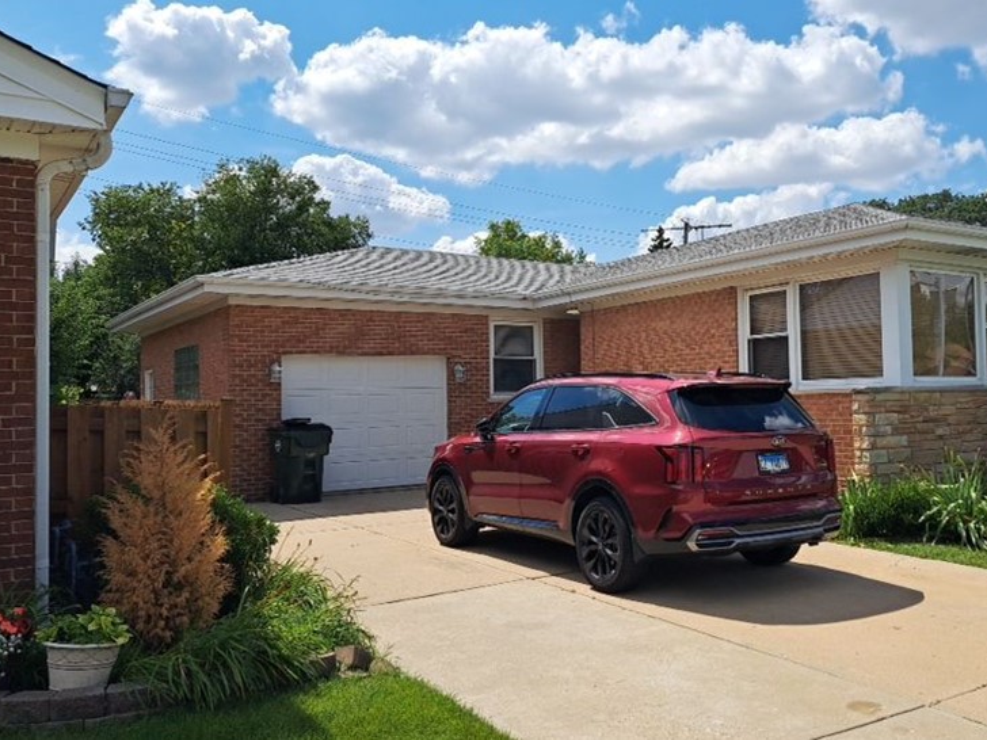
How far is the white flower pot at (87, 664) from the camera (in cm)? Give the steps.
Opposite edges: (45, 651), (119, 651)
True size ≈ 36.1 cm
Size in the image = 119 - 45 = 74 px
Focal length ≈ 910 px
Depth = focal length · true size / size in the image = 910 · 36.1 / 74 = 443.9 cm
